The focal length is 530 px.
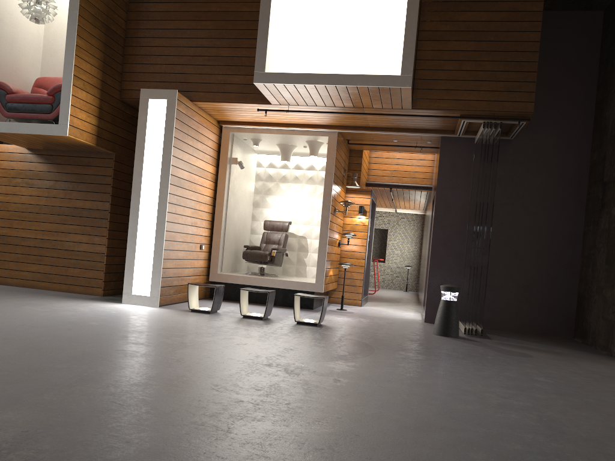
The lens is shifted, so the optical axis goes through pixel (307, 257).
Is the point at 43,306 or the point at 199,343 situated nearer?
the point at 199,343

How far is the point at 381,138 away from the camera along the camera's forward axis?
9.31m

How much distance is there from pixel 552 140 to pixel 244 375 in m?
6.68

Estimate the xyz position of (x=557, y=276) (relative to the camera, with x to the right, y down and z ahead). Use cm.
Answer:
(388, 30, 828)

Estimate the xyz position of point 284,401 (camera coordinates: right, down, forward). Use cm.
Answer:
(-14, 91, 337)

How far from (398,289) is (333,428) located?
15.4 meters

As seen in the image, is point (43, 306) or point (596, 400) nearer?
point (596, 400)

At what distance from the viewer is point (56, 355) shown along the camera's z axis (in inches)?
160

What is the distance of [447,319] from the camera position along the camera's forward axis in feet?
23.5

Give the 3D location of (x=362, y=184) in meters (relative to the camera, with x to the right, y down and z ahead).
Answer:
(1.12, -1.48, 10.89)

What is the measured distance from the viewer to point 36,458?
2199 millimetres

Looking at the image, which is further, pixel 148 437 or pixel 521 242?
pixel 521 242

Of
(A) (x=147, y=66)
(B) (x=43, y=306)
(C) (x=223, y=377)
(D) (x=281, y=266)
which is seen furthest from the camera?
(D) (x=281, y=266)

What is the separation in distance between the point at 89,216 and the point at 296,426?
6.51m

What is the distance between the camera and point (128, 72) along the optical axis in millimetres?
8181

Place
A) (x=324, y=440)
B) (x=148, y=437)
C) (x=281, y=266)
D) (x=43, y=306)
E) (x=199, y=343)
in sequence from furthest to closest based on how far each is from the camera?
(x=281, y=266), (x=43, y=306), (x=199, y=343), (x=324, y=440), (x=148, y=437)

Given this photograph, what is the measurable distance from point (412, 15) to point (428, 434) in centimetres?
527

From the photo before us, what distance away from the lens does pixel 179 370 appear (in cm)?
395

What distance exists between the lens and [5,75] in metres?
7.82

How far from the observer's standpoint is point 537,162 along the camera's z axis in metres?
8.35

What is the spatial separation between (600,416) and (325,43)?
673cm

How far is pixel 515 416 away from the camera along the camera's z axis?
11.5 feet

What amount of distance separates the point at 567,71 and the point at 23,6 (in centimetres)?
809
